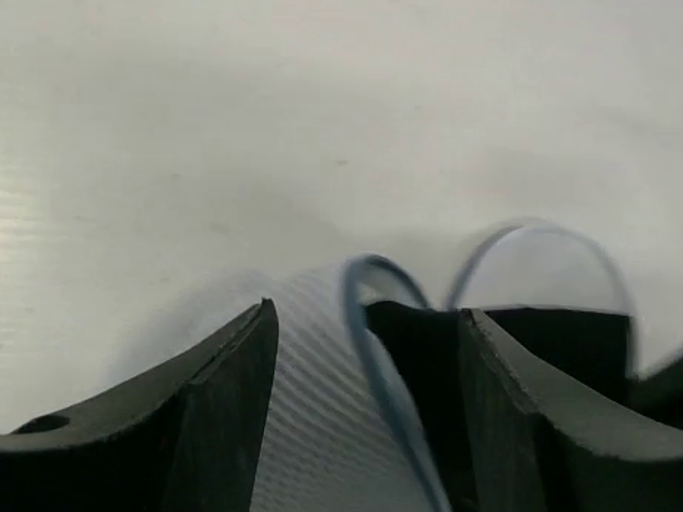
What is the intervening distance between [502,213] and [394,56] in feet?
0.379

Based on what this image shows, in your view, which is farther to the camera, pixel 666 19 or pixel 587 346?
pixel 666 19

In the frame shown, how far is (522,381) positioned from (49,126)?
22.9cm

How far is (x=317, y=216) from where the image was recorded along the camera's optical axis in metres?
0.299

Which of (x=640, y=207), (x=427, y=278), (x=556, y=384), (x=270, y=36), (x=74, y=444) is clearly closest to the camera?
(x=74, y=444)

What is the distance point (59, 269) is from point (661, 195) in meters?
0.413

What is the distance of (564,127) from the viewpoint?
387 mm

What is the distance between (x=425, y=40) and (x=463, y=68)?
31 millimetres

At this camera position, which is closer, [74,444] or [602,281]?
[74,444]

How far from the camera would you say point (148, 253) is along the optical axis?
0.261 meters

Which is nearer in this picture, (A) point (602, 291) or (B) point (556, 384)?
(B) point (556, 384)

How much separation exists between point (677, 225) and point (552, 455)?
0.446 meters

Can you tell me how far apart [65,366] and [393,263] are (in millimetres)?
160

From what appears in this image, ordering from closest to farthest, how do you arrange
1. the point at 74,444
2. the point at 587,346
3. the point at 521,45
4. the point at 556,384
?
the point at 74,444 < the point at 556,384 < the point at 587,346 < the point at 521,45

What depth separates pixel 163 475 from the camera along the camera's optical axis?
0.081 meters

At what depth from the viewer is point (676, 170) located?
44.3cm

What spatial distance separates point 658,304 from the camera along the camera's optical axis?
1.371ft

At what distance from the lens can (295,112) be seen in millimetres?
298

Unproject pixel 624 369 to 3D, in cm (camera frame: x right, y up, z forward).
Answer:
(9.5, -3.8, 18.6)

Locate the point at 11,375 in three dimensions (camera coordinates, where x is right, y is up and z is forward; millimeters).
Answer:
(-129, -47, 235)

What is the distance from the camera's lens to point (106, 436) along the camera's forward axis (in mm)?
69

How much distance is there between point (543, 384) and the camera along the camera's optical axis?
91 millimetres

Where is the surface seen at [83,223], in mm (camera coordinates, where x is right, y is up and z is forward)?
(-108, 14, 251)
